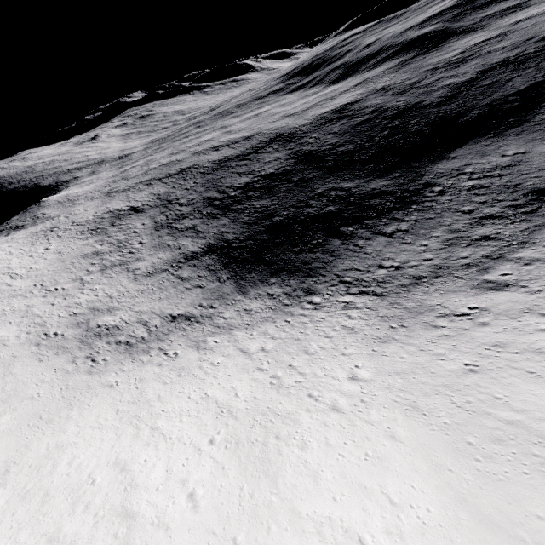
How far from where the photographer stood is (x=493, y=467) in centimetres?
1247

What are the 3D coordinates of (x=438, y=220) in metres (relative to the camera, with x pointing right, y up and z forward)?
(19.75, 6.14, 32.50)

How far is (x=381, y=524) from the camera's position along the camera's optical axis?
11.4 meters

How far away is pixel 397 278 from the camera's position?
28.9 m

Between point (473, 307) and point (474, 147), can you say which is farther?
point (474, 147)

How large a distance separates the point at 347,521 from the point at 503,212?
32.0 m

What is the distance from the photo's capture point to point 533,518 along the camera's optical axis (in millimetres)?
10422

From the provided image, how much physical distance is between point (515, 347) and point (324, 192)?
117ft

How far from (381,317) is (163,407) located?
21115mm

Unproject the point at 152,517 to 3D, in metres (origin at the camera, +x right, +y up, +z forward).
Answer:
(-6.17, -12.63, 14.06)

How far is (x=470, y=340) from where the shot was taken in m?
19.8

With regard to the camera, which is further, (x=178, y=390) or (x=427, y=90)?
(x=427, y=90)

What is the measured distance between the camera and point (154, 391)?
25484mm

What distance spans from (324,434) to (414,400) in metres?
6.11

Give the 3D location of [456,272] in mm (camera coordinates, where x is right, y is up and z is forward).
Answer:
(17425, -40, 25875)

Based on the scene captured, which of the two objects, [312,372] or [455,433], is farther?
[312,372]

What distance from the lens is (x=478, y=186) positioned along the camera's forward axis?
110 feet

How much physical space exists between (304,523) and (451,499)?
6.44 meters

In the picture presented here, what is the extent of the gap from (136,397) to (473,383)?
87.8 ft

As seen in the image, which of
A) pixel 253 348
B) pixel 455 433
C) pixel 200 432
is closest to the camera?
pixel 455 433

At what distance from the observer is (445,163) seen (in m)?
40.0

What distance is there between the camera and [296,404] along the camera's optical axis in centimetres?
1966

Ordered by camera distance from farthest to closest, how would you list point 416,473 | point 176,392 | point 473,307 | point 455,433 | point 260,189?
point 260,189 > point 176,392 > point 473,307 > point 455,433 > point 416,473
